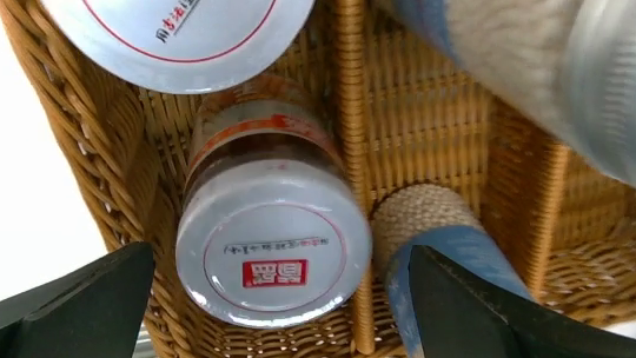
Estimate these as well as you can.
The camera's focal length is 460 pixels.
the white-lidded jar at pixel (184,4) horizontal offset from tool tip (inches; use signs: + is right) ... -0.7
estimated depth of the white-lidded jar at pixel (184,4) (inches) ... 3.9
